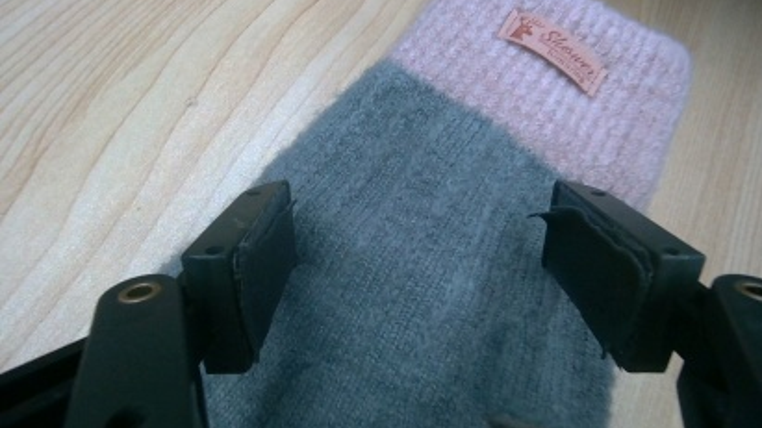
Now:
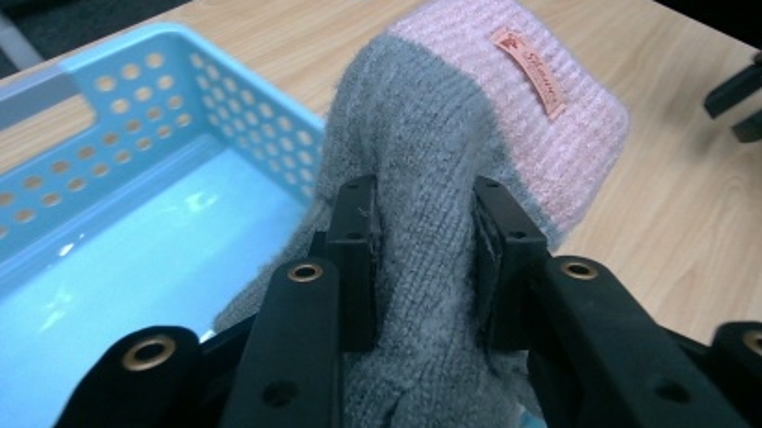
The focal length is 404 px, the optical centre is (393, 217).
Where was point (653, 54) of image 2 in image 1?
out of view
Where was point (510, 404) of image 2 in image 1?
moved
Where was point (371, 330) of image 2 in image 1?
on the gripper
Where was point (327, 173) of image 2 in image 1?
moved
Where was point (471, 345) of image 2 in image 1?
moved
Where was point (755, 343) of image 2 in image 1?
on the gripper
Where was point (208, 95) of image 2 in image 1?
out of view
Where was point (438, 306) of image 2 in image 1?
moved
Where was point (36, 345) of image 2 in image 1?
out of view
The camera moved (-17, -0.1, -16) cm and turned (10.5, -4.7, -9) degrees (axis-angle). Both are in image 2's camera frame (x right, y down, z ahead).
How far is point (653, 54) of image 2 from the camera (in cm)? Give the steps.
Same point in image 1: out of view, so can't triangulate
Estimated depth ≈ 42.6 cm
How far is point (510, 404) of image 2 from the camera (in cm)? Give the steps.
Same point in image 1: it moved, so can't triangulate
Estimated depth ≈ 9.4 cm
